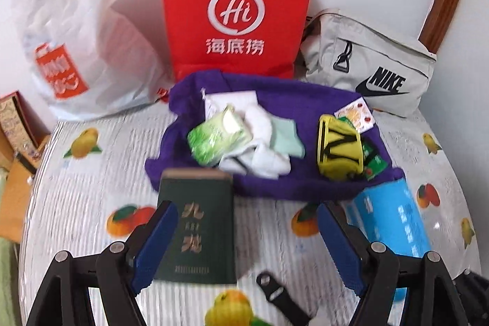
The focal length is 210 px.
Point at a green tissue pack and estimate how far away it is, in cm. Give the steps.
Position in the image: (216, 138)
Opposite edges: (192, 155), (243, 120)
Size in pixels = sqrt((243 - 192)**2 + (155 - 120)**2) = 62 px
Real size ~ 8.0 cm
Distance from the camera = focal length * real size / size in pixels = 210 * 8.0 / 62 = 27.1 cm
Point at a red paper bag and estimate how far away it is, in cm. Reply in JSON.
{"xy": [237, 3], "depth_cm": 26.5}
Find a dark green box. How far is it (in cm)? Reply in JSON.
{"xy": [197, 225], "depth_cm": 18.7}
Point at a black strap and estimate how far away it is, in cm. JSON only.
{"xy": [282, 302], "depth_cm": 19.8}
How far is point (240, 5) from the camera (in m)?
0.267
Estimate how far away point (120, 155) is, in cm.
29.0
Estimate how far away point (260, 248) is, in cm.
23.8
